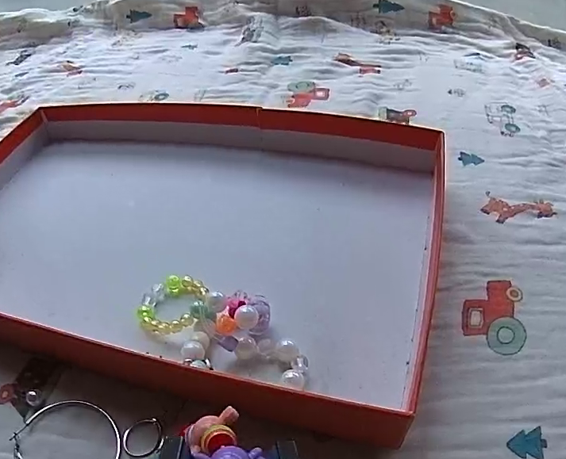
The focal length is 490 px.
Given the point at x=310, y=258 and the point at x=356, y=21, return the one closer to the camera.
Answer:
point at x=310, y=258
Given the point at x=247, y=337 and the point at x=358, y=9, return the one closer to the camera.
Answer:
point at x=247, y=337
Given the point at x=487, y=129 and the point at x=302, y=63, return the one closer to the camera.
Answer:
point at x=487, y=129
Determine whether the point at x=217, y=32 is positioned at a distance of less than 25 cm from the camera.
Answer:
No
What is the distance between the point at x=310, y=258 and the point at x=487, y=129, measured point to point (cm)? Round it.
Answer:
20
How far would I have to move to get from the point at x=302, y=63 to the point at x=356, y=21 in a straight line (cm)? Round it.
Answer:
11
